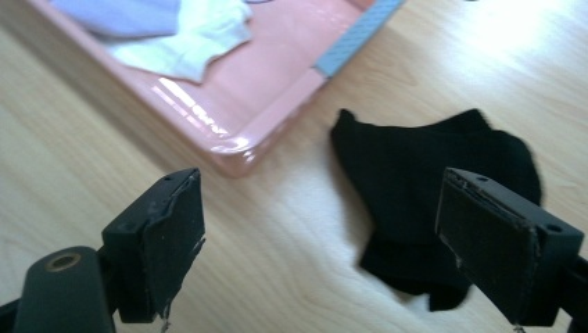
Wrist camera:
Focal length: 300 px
> Estimate depth: the spot at 101,224. Say it as you would aloud.
Eight inches.
> The spot at 36,168 closer than 3 inches to the lens? True or false?
False.
> Answer this for the image: the spot at 451,268 closer to the camera than the spot at 393,40? True or false?
True.
> Estimate the real-world distance between the spot at 101,224 and the spot at 450,77. Say it as you would aloud.
Eleven inches.
> Estimate depth: the spot at 219,65. Say it as you would aloud.
Nine inches.
> How far is the spot at 43,43 from me, looking through this camera? Say it as you would aloud.
Nine inches.
> What's the z-distance of the spot at 450,77 from the camera? Say it as you would aloud.
Ten inches.
> What is the true 3D distance from the spot at 393,40 to the spot at 36,168? Say it as you would aloud.
Eleven inches.
